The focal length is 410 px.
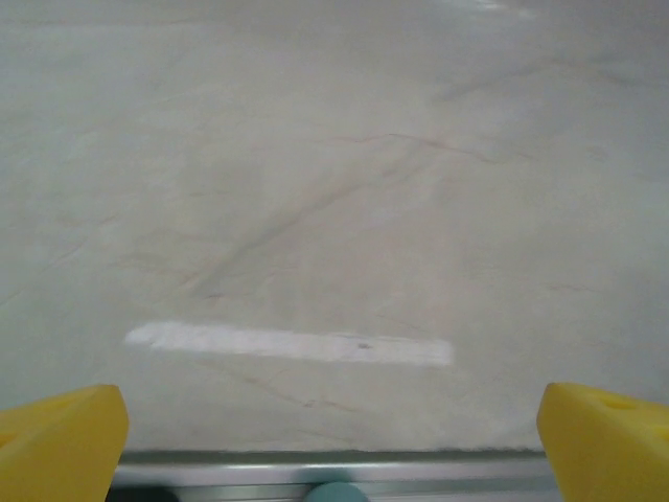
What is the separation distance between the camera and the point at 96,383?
0.166 metres

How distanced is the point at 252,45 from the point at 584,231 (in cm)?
18.5

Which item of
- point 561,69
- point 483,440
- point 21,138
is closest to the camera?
point 21,138

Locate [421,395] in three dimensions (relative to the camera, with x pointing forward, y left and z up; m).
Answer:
(0.204, -0.046, -0.071)

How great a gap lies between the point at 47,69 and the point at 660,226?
0.298 m

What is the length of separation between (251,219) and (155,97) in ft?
0.192

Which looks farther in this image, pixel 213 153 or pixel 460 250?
pixel 460 250

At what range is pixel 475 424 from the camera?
0.214 meters

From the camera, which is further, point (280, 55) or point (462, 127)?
point (462, 127)

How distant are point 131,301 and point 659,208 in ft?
0.883

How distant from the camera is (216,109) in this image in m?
0.161

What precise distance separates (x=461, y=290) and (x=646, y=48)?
0.153 metres

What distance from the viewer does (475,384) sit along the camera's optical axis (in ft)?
0.689

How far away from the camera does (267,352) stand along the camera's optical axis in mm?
181

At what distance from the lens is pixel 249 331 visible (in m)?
0.178

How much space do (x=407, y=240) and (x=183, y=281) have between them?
99 millimetres

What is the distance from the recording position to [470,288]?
7.91 inches

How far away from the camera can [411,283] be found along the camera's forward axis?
19.3cm

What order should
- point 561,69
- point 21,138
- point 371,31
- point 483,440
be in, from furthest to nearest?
point 483,440, point 561,69, point 371,31, point 21,138

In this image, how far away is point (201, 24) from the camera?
155 millimetres

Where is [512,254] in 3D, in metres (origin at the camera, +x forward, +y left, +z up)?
(0.203, -0.092, -0.001)

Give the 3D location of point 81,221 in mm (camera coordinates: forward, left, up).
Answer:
(156, 95, 12)
